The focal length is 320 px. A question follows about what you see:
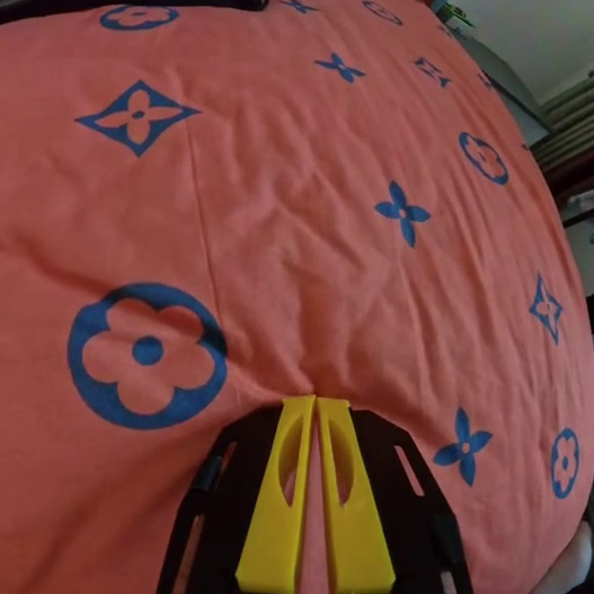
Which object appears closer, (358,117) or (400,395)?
(400,395)

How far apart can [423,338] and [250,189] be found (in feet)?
0.443

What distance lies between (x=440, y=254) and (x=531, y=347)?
123mm

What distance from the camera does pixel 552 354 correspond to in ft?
0.799

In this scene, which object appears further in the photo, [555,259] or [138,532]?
[555,259]

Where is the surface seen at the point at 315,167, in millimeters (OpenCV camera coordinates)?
(11, -86, 206)

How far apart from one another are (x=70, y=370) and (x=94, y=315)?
2.7 cm

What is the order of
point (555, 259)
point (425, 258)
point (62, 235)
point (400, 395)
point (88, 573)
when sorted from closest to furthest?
point (88, 573), point (62, 235), point (400, 395), point (425, 258), point (555, 259)

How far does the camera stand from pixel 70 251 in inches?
5.25

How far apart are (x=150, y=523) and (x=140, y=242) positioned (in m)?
0.130

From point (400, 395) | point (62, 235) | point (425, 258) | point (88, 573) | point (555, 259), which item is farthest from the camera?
point (555, 259)

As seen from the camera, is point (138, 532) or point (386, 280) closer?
point (138, 532)

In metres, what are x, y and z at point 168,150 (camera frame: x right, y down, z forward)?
(-0.074, -0.090, 0.174)

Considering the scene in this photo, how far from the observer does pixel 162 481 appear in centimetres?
11.0

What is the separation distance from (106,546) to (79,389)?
69 millimetres

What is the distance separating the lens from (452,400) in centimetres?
17.8

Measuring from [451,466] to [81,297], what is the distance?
225 mm

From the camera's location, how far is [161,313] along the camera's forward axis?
0.138 m

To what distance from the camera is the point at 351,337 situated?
0.167 m

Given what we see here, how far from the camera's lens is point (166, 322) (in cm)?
13.7

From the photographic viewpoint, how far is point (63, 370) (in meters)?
0.113

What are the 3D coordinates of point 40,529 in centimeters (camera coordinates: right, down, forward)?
(-11.3, 8.7, 8.1)

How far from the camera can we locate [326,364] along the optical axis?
0.513 feet
